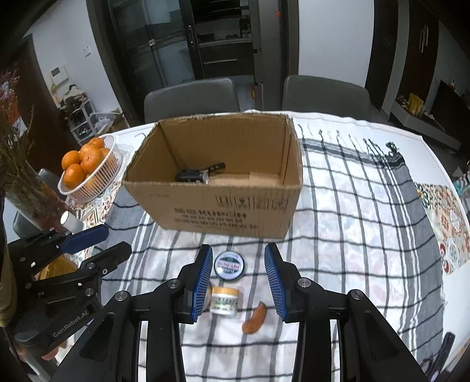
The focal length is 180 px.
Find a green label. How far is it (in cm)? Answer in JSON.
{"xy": [229, 265], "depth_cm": 26.5}
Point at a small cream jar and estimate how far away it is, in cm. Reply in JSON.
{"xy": [224, 301], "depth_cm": 21.8}
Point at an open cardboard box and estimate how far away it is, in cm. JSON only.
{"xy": [223, 211], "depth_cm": 22.9}
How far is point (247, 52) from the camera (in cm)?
224.1
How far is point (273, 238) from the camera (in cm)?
29.5
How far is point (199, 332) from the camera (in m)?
0.222
